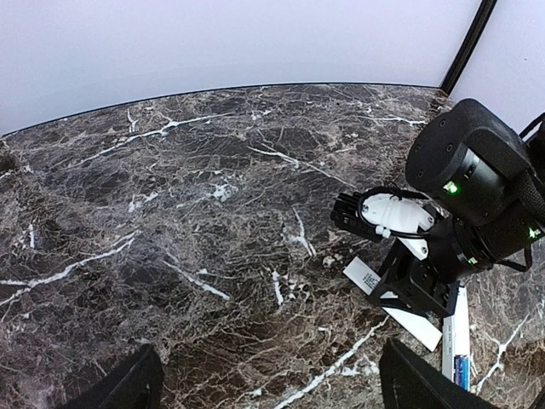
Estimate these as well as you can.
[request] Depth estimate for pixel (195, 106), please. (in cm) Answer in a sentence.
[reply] The range from the camera to pixel (195, 106) is 47.9 cm.
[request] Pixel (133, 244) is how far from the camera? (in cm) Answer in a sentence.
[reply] Seen from the camera, pixel (133, 244) lies at a depth of 31.5 cm.
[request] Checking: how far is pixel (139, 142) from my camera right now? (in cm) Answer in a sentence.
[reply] The camera is separated from pixel (139, 142) by 41.3 cm.
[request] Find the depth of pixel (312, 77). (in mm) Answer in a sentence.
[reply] In camera coordinates, pixel (312, 77) has a depth of 605 mm.
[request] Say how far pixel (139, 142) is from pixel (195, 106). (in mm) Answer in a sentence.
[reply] As the crow flies, pixel (139, 142) to pixel (195, 106) is 123 mm.
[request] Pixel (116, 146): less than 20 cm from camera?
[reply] No.
